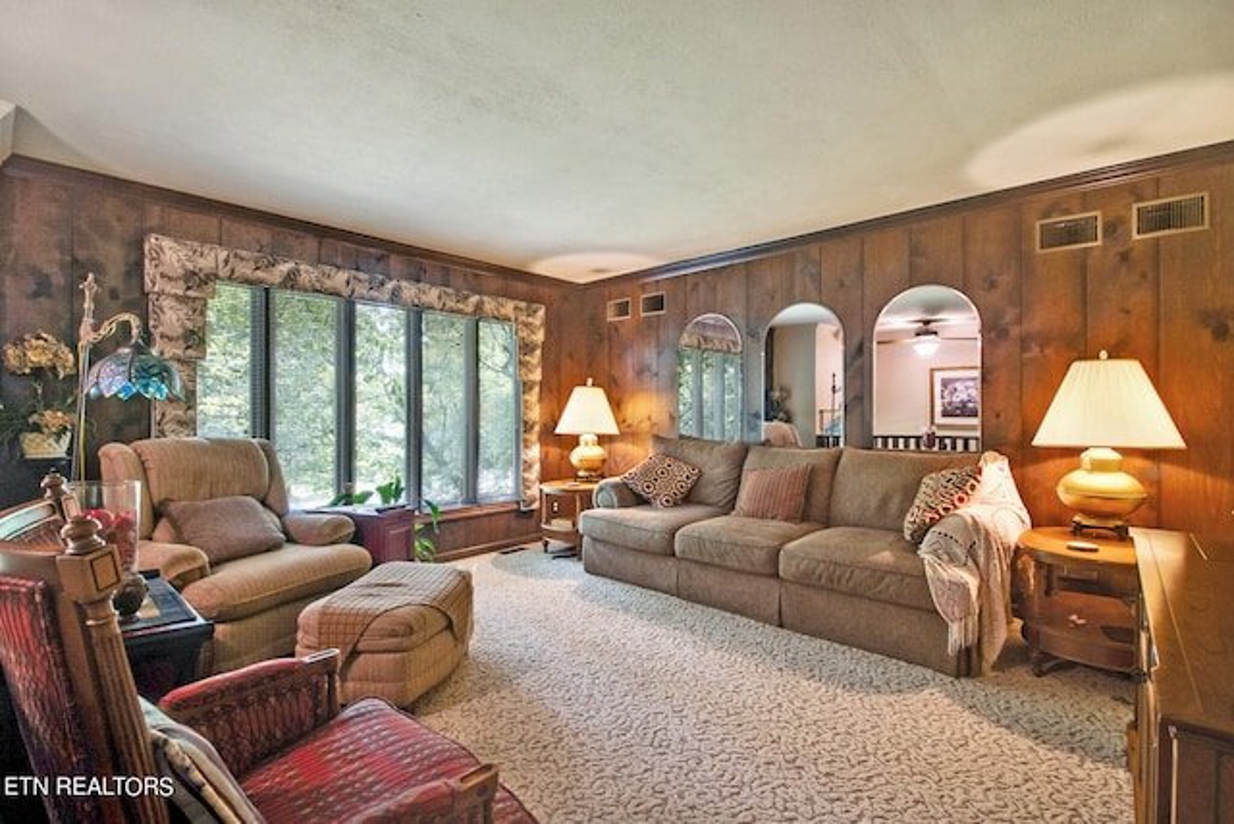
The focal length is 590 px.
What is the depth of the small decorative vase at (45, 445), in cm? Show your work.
Endpoints: (20, 446), (71, 445)
True size ~ 24.6 cm
Size in pixels = sqrt((71 - 20)**2 + (446 - 445)**2) = 51 px
Distance from the camera = focal length * true size / size in pixels = 590 * 24.6 / 51 = 284.6 cm
